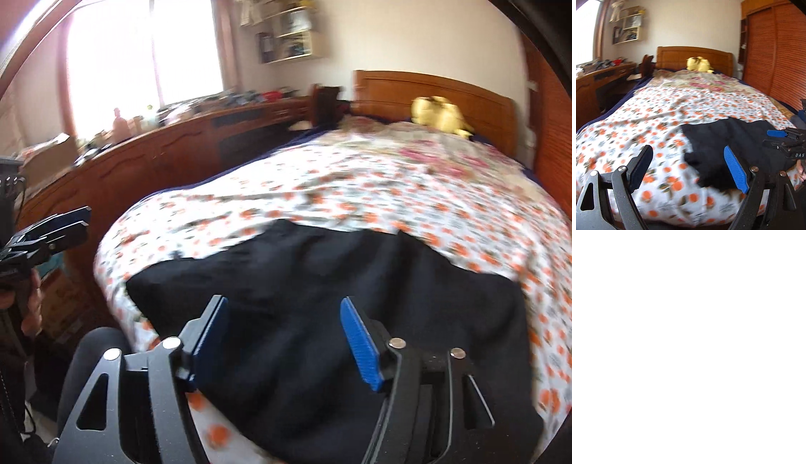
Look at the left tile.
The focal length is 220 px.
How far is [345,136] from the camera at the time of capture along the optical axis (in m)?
1.11

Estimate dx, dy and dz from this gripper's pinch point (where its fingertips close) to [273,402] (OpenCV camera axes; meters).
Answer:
(-0.012, 0.100, 0.023)

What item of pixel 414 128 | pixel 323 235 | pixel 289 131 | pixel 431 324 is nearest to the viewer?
pixel 431 324

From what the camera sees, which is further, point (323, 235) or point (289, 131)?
point (289, 131)

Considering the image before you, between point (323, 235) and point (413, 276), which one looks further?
point (323, 235)

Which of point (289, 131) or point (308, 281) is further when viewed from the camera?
point (289, 131)

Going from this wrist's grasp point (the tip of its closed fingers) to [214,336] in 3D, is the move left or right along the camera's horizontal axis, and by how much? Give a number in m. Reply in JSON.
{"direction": "left", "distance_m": 0.033}

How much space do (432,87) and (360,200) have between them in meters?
1.52

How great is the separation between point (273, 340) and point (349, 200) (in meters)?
0.38

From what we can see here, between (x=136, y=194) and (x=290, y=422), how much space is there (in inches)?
42.83

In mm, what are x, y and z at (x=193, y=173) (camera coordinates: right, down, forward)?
(-503, -361, 1095)

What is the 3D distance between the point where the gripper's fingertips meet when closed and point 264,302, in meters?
0.11

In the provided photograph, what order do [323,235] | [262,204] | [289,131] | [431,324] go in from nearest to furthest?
[431,324] → [323,235] → [262,204] → [289,131]

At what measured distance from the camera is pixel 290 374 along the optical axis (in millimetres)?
172

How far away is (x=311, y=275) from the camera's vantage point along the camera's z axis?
0.888 feet

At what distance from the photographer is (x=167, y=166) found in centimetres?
95.8

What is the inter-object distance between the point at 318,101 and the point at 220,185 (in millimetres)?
854

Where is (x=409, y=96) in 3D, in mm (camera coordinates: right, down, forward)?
(931, -1094, 1236)

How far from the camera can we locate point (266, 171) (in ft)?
2.29

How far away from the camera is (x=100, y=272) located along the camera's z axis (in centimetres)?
35.2

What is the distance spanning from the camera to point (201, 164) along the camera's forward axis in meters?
1.12

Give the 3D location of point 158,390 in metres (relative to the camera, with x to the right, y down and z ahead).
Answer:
(-0.038, 0.045, 0.047)

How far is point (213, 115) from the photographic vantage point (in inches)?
42.11

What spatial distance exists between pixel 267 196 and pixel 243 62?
1.77 m

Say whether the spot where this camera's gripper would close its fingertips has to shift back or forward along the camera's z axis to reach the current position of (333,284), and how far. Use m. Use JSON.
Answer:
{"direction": "forward", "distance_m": 0.130}

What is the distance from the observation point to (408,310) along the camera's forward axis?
22.0 centimetres

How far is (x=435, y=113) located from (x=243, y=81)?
156.5 cm
